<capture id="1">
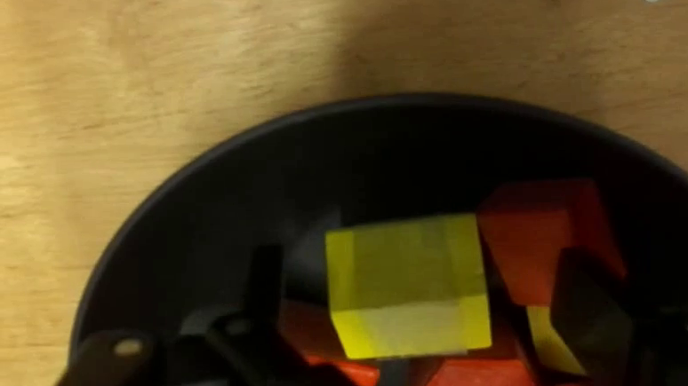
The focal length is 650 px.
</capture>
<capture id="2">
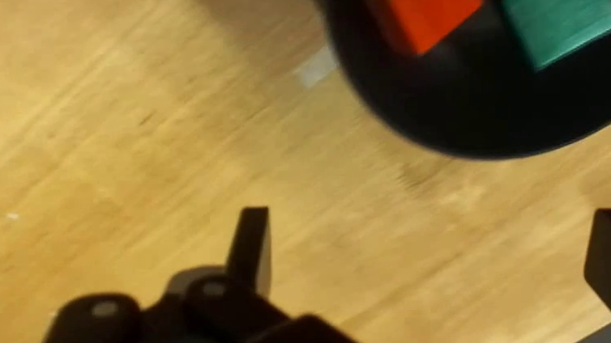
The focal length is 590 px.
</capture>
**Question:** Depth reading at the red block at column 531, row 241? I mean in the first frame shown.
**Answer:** 15.9cm

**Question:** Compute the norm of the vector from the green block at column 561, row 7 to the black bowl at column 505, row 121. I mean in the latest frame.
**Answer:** 5.5cm

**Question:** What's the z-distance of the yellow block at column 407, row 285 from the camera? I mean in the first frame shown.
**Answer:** 15.3cm

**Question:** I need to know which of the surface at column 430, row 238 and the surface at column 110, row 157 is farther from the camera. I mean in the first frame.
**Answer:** the surface at column 110, row 157

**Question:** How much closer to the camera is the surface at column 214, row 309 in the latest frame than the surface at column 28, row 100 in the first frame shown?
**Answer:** 9.6cm

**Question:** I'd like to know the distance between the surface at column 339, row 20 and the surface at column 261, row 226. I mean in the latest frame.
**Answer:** 12.3cm

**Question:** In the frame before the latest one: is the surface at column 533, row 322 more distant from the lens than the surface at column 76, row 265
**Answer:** nope

